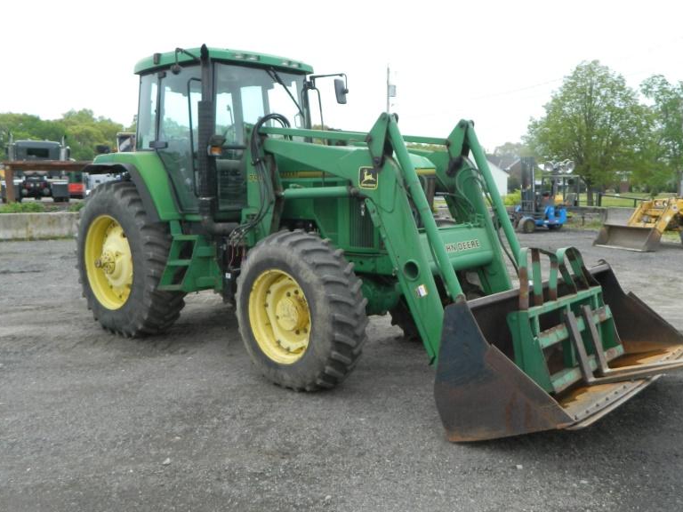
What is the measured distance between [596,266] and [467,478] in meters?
2.48

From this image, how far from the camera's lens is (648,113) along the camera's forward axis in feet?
92.9

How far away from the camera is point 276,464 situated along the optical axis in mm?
3774

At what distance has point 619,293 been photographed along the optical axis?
5.13 metres

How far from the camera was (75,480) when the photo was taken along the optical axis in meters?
3.64

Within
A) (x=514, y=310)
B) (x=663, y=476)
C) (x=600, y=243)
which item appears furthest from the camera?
(x=600, y=243)

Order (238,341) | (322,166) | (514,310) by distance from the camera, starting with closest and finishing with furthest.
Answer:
(514,310), (322,166), (238,341)

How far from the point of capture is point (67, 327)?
23.6 feet

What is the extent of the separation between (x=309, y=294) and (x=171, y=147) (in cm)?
268

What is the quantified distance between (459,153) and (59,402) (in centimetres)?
367

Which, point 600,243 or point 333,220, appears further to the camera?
point 600,243

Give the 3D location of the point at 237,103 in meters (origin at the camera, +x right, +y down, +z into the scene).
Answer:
(-0.94, -1.38, 6.06)

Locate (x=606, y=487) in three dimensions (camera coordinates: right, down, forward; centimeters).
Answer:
(137, 120, 334)

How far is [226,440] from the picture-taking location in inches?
163

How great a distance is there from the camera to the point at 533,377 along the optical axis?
404 centimetres

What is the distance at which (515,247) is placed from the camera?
16.8 feet

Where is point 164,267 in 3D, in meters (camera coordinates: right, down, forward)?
(-1.63, 0.10, 6.23)

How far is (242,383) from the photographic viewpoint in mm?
5243

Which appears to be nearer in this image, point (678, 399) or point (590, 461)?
point (590, 461)

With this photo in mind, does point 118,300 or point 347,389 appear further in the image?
point 118,300

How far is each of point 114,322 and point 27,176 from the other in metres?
22.7

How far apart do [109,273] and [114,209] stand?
0.67 metres

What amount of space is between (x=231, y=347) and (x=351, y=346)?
2.15 metres
